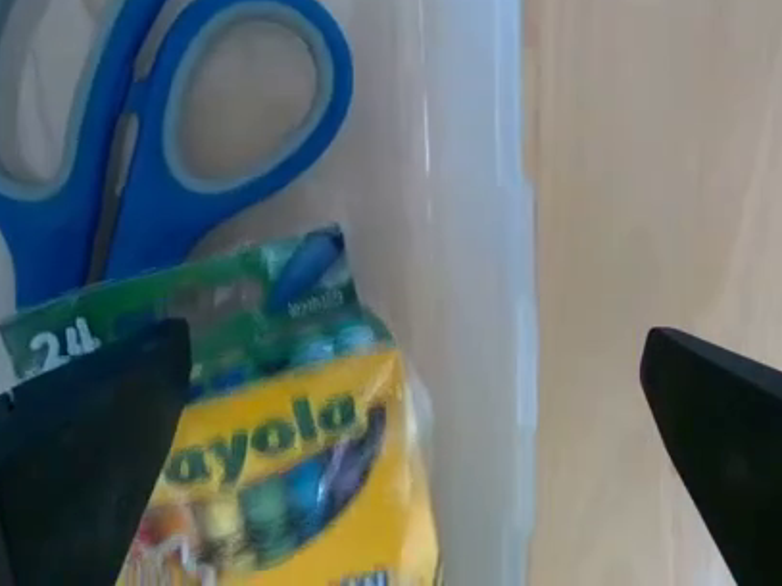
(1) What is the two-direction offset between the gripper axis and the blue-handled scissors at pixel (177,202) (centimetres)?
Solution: Left 5 cm and up 2 cm.
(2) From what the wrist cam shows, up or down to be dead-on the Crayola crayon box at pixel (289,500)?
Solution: Down.
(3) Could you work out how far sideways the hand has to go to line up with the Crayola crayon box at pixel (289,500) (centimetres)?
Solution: Left 2 cm.
